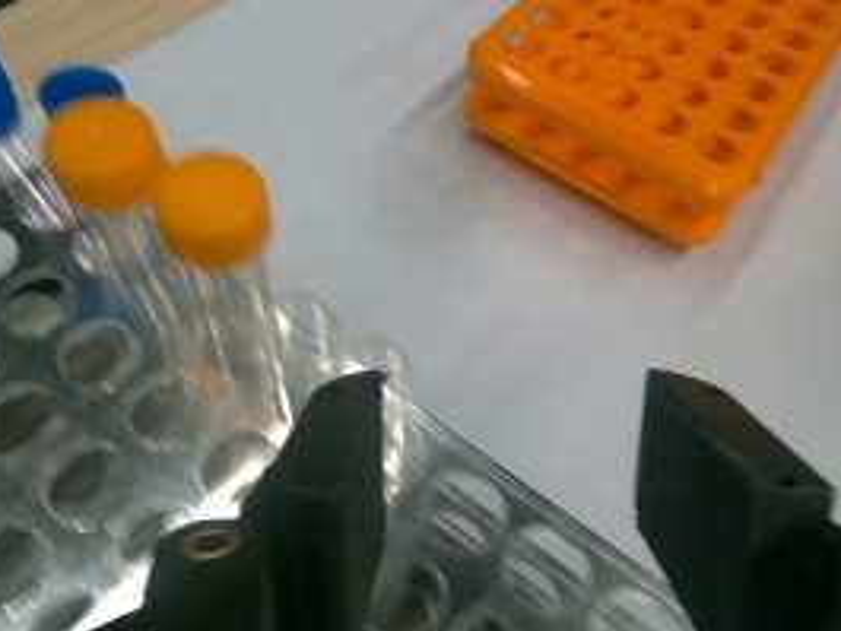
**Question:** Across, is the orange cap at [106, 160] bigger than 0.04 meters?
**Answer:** no

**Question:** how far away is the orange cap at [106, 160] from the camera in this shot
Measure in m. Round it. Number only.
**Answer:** 0.13

